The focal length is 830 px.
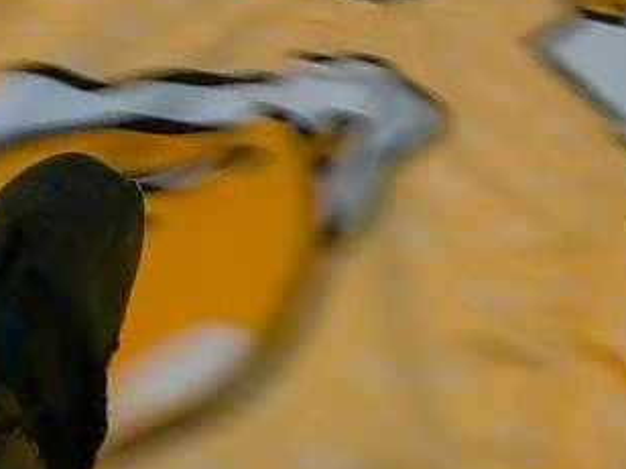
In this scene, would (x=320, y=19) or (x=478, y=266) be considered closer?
(x=478, y=266)

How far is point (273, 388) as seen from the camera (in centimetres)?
22.2

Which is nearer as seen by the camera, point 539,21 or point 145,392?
point 145,392

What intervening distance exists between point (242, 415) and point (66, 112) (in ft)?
0.434

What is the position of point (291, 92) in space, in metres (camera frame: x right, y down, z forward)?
(-0.007, -0.053, 0.300)

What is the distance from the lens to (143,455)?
21.7 centimetres

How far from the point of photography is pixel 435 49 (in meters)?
0.330

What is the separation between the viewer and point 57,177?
9.4cm

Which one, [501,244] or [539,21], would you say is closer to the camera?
[501,244]

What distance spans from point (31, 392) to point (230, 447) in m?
0.151

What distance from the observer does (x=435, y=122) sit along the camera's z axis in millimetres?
297

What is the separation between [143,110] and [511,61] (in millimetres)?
149

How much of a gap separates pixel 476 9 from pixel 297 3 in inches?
3.12

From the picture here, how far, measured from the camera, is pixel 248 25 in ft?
1.072

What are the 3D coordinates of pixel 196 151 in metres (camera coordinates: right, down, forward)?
(-0.039, -0.028, 0.276)

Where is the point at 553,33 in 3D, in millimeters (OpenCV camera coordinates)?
(104, -86, 342)

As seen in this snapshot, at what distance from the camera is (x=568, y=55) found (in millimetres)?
332

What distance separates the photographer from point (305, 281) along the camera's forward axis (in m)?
0.242

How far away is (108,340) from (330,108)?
216 millimetres

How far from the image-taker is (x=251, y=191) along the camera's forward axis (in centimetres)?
26.4

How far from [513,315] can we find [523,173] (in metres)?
0.062
